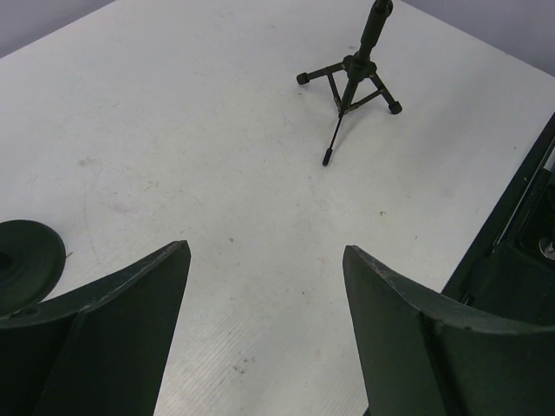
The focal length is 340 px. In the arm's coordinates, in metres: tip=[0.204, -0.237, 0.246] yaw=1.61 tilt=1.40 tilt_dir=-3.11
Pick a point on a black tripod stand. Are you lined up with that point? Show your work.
Black tripod stand: pixel (359, 68)
Spot straight below the gripper: (259, 339)
Error right in the image ≈ 0.106 m
Error up in the image ≈ 0.290 m
Image right, in the arm's axes = (cos(yaw), sin(yaw)) = (cos(1.61), sin(1.61)) = (-0.039, 0.999)
Image up, in the arm's axes = (-sin(yaw), cos(yaw)) = (-0.999, -0.039)
Move = error right * image right + error up * image up = 0.106 * (-0.039, 0.999) + 0.290 * (-0.999, -0.039) = (-0.294, 0.095) m
New position = tip + move = (0.204, -0.237) + (-0.294, 0.095) = (-0.090, -0.142) m
Distance to move = sqrt((-0.294)^2 + 0.095^2) = 0.309 m
Lined up (within 0.02 m)? 0.309 >= 0.02, so no
